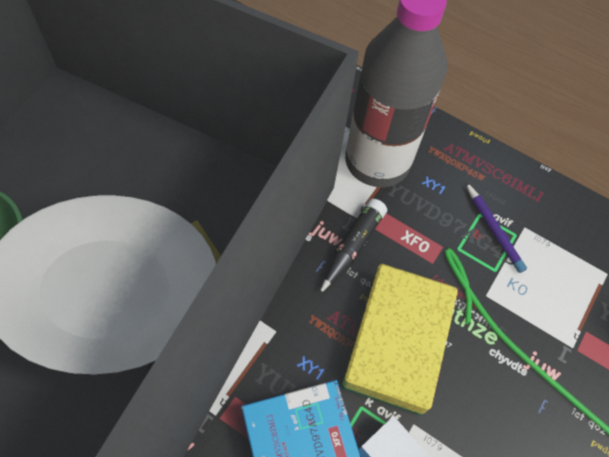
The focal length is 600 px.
Compute the depth of pixel column 250, row 116 in camera coordinates. Answer: 496 mm
Checking: how far is pixel column 366, row 162 from my camera right now? Answer: 514 mm
Find the distance between the marker located at column 355, row 239 and the camera. Answer: 496 mm
which is nearer, the sponge located at column 401, row 340 or the pen located at column 497, row 230 Answer: The sponge
what is distance of pixel column 56, row 65 to the camera Answer: 578 mm
How far away does pixel column 489, row 21 sit from the point where this was shot? Answer: 1933 mm
At what distance from the camera does pixel column 172, row 434 appear? Answer: 366 mm
Is the camera closer to pixel column 282, row 69 than to pixel column 513, row 282? Answer: Yes
